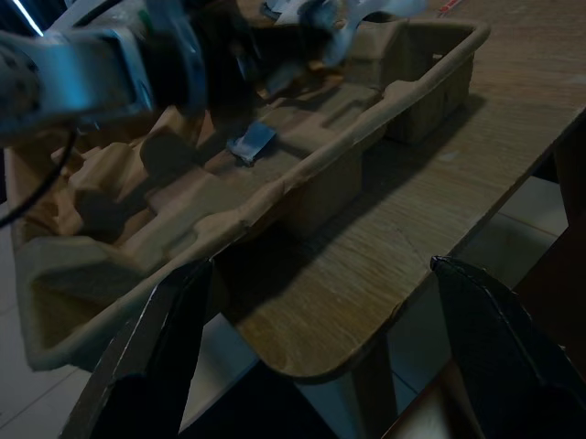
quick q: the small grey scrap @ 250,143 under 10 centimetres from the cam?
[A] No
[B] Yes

[A] No

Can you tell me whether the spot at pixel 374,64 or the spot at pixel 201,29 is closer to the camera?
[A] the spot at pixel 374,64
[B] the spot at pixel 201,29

[B] the spot at pixel 201,29

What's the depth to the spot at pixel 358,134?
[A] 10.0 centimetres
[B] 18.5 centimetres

[B] 18.5 centimetres

